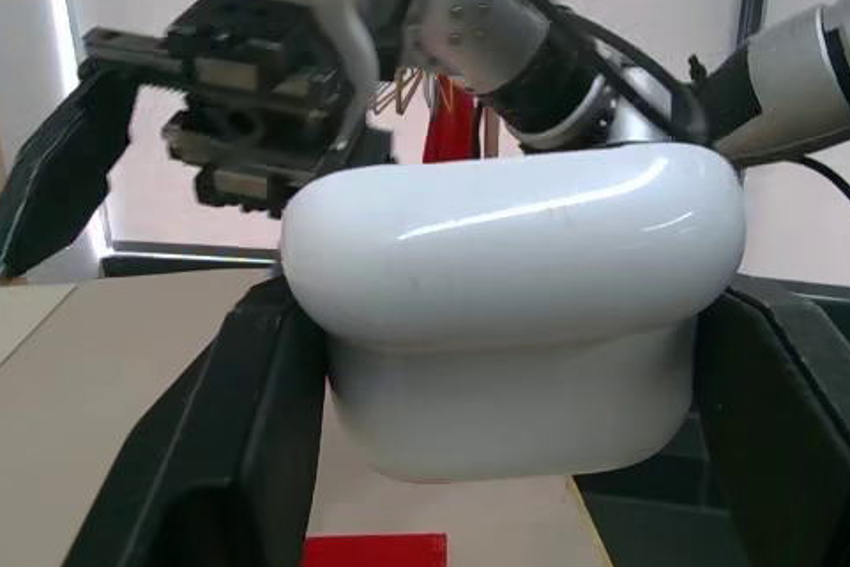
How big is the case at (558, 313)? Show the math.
Physical size ~ 4.5 cm
Opposite edges: (329, 334), (714, 299)
Size in pixels = sqrt((714 - 329)**2 + (334 - 299)**2) = 387 px
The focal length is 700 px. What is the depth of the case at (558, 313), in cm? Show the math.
Distance = focal length * physical size / size in pixels = 700 * 4.5 / 387 = 8.1 cm
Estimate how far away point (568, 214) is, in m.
0.076
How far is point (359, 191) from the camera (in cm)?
7.9
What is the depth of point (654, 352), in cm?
8.8
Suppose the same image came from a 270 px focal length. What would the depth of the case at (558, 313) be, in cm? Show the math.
Distance = focal length * physical size / size in pixels = 270 * 4.5 / 387 = 3.1 cm
